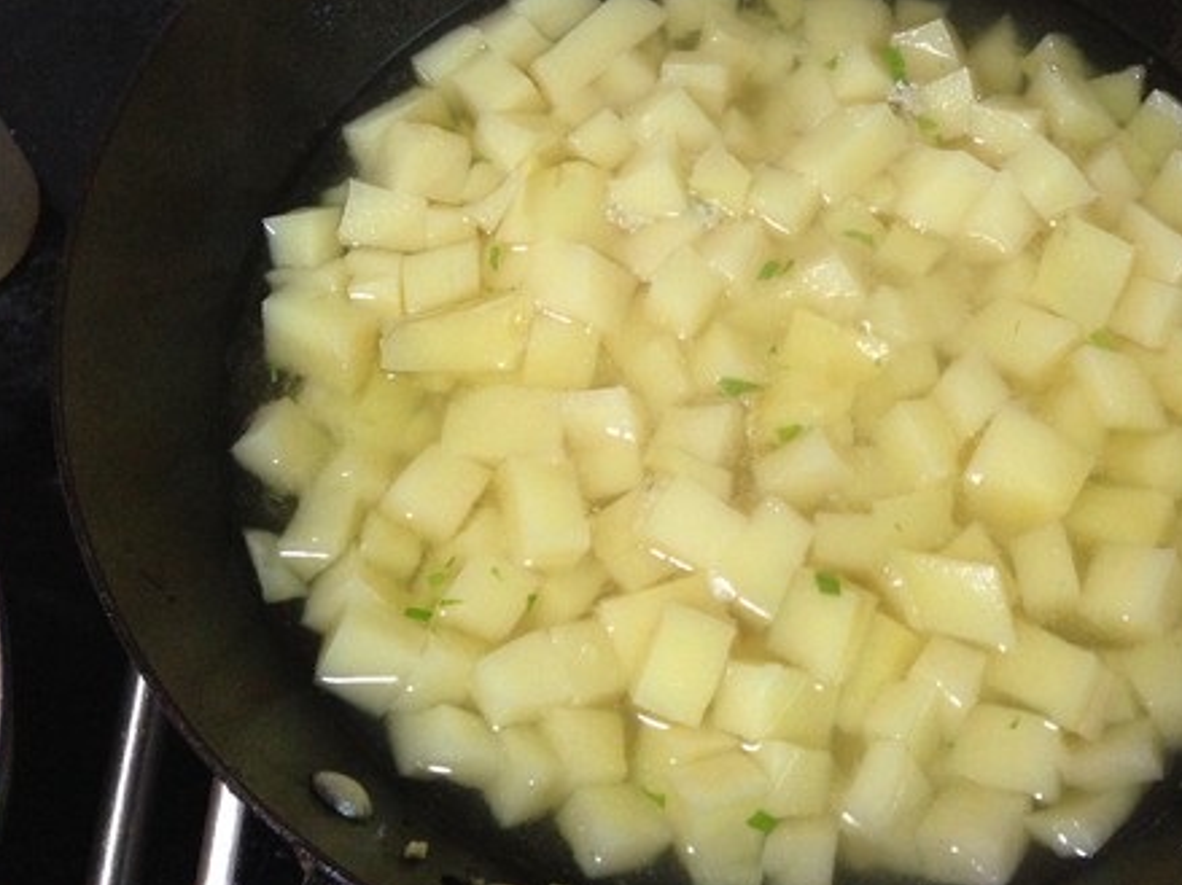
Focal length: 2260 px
Whats the length of the pale yellow potato piece near x=319, y=337
[a] 1.0 inches [b] 0.6 inches
Answer: [a] 1.0 inches
Whats the length of the diced potato cube near x=456, y=340
[a] 1.2 inches [b] 2.1 inches
Answer: [a] 1.2 inches
Planning a pinch grasp on the pale yellow potato piece near x=319, y=337: how wide is it, in inches?
Answer: 0.7 inches
Determine the distance from the diced potato cube near x=456, y=340 to the pale yellow potato piece near x=319, y=337.
[a] 1.1 inches [b] 0.7 inches [c] 1.8 inches
Answer: [a] 1.1 inches
